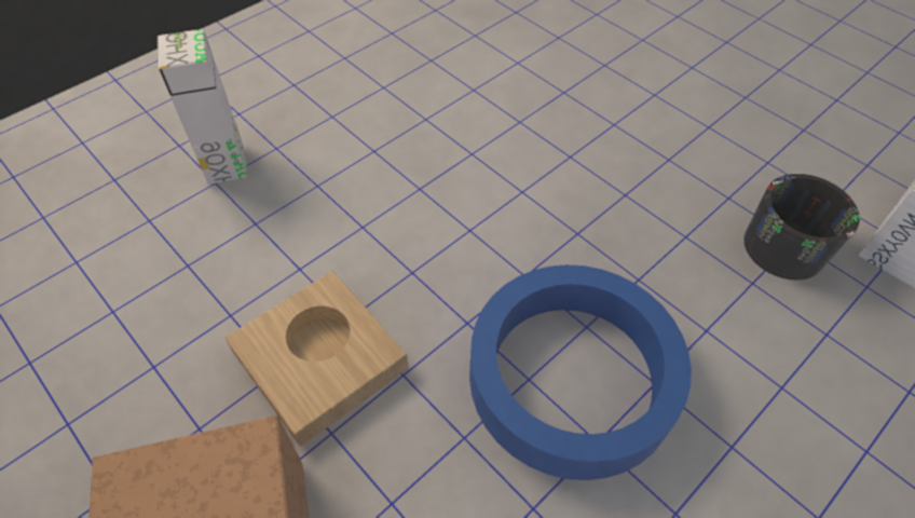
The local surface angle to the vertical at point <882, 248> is 0°.
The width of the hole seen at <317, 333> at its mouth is 3 cm.
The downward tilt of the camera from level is 54°.
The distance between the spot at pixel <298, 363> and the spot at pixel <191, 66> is 16 cm.
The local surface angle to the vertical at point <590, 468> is 0°.
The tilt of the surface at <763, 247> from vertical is 3°.
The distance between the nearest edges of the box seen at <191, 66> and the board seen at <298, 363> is 10 cm.
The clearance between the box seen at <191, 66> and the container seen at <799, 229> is 29 cm.
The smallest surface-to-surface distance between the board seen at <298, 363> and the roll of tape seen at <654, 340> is 3 cm.
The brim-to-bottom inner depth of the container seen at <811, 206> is 3 cm.
